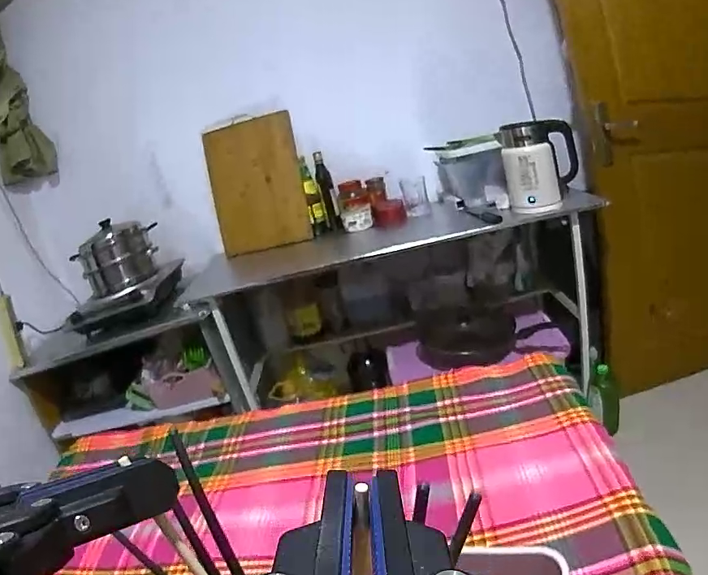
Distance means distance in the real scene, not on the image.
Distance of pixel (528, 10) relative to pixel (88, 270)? 1.66 m
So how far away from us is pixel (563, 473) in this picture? 0.40 m
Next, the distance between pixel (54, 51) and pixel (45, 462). 1.45 m
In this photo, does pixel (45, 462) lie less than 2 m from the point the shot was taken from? yes
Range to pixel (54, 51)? 1.45 m
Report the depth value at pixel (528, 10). 1.46 m
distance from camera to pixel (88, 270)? 1.39 m
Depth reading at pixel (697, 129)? 1.24 m
